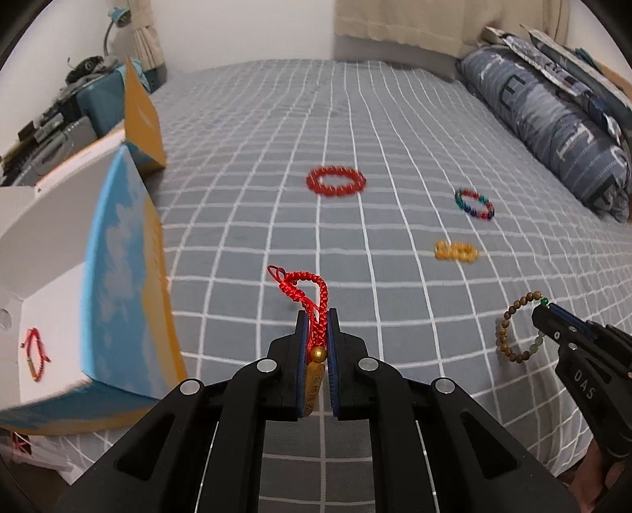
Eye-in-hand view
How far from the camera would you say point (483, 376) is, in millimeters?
157 millimeters
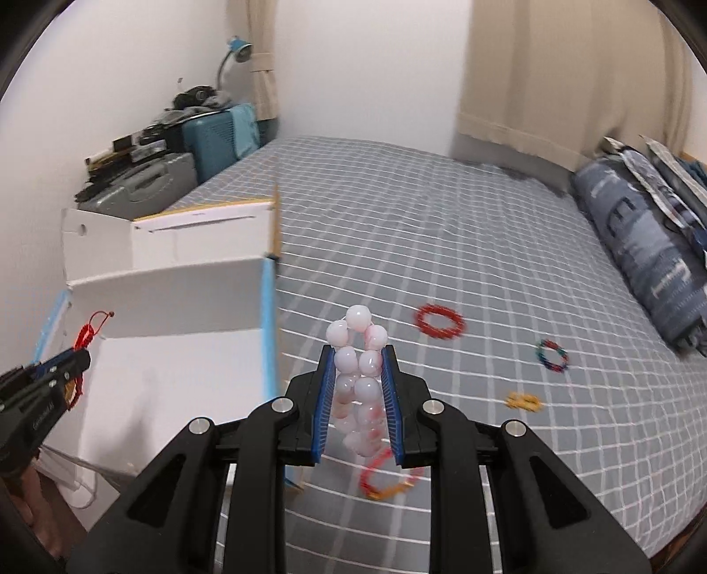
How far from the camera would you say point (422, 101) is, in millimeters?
927 millimeters
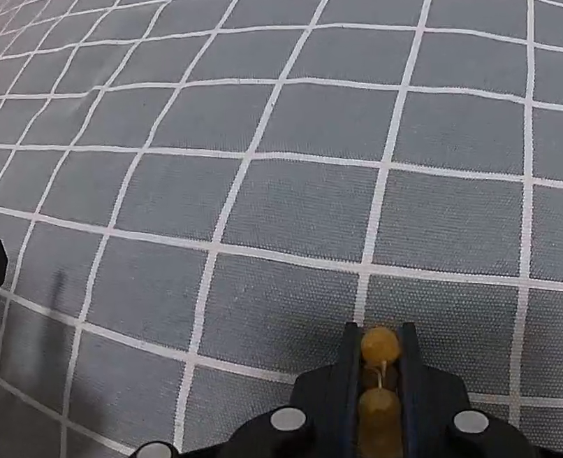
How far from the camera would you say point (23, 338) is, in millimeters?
155 millimeters
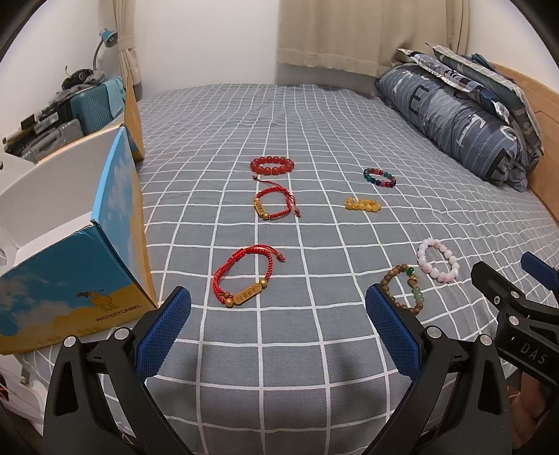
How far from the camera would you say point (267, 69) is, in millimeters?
962 millimeters
